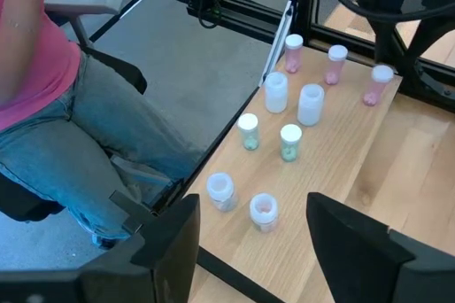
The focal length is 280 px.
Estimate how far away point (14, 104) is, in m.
0.63
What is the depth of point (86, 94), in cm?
72.4
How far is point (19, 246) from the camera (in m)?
1.35
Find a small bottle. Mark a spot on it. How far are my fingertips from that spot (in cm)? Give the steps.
Where the fingertips would meet: at (261, 206), depth ~ 10.9 cm
Small bottle: at (382, 72), depth ~ 39.1 cm
Ahead = object depth - fingertip depth = 39.1 - 10.9 = 28.2 cm
Right of the fingertips ~ 19.7 cm
Down from the fingertips ~ -13.8 cm
Total distance = sqrt(ahead**2 + right**2 + down**2) = sqrt(28.2**2 + 19.7**2 + (-13.8)**2) = 37.1 cm
